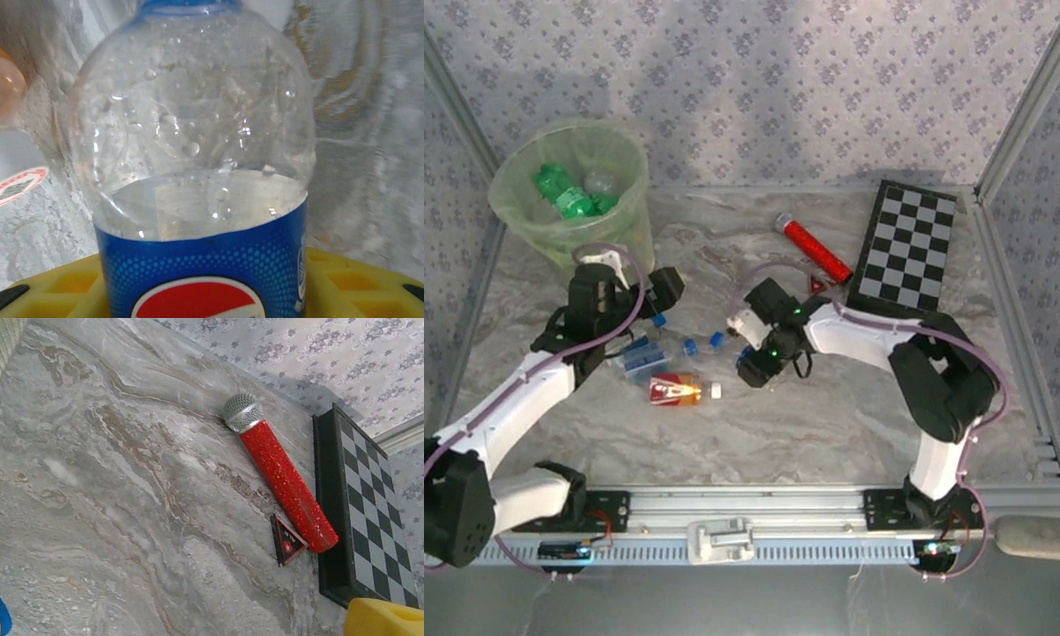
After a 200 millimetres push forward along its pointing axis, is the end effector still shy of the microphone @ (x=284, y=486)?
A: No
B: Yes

B

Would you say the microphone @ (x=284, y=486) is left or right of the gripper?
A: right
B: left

A

